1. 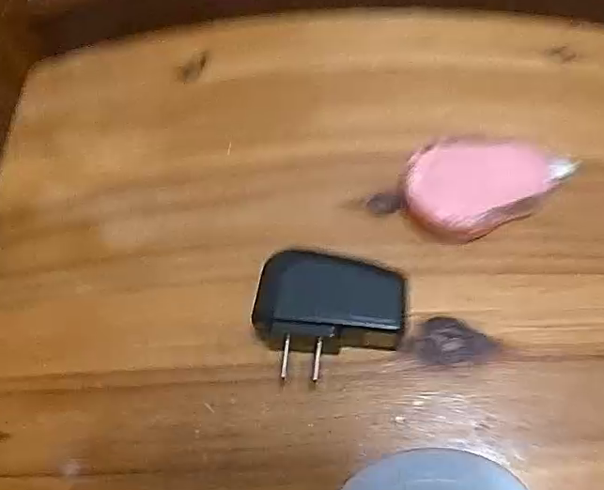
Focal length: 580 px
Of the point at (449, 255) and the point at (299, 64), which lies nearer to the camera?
point at (449, 255)
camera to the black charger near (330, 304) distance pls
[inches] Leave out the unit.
9
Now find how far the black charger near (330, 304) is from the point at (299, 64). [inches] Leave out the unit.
6
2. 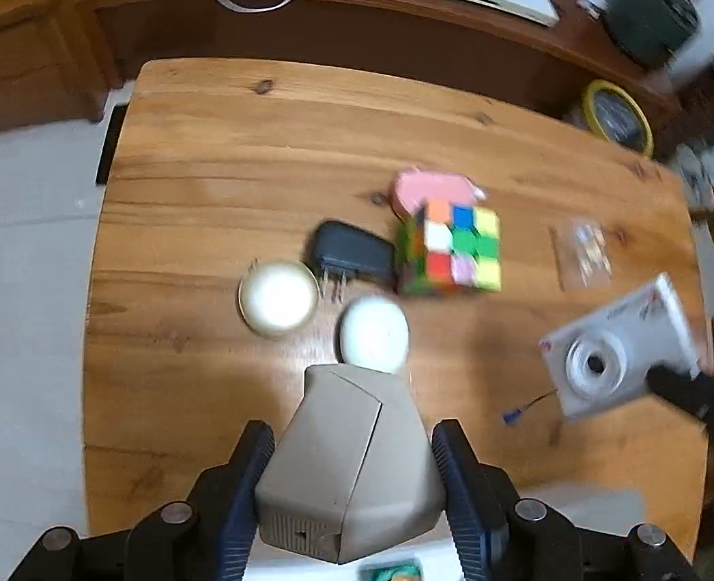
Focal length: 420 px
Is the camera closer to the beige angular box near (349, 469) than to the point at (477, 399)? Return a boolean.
True
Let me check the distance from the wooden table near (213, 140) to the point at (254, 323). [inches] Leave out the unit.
6
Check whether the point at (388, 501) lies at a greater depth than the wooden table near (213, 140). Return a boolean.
False
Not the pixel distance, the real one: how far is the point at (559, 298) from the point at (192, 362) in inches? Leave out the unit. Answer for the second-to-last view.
6
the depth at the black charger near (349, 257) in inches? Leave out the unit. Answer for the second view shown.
11
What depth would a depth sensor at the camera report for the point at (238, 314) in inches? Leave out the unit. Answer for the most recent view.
11
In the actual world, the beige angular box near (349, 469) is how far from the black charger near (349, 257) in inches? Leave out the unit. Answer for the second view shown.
8
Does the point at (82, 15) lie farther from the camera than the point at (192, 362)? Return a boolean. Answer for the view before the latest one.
True
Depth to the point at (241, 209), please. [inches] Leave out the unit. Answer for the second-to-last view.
11
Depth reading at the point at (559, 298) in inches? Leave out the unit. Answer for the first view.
9
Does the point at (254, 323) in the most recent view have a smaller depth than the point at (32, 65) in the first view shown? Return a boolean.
True
